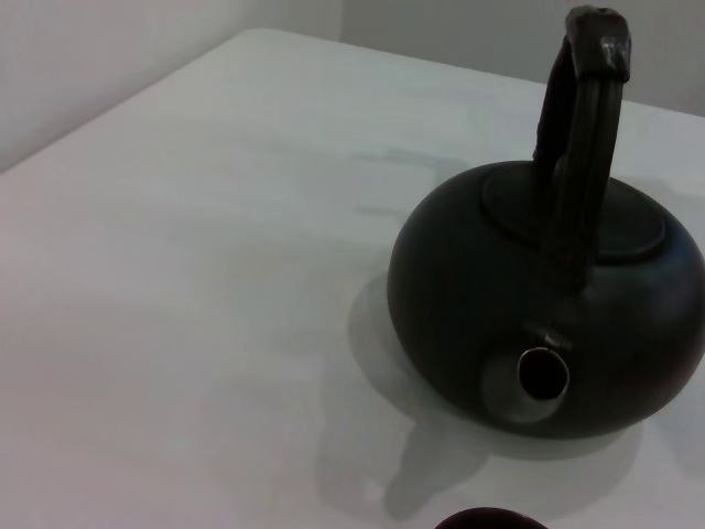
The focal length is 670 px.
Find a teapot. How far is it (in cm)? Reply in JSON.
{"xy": [552, 298], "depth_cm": 23.6}
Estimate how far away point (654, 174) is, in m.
0.490
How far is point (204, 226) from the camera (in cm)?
39.1
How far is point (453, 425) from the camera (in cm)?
28.5
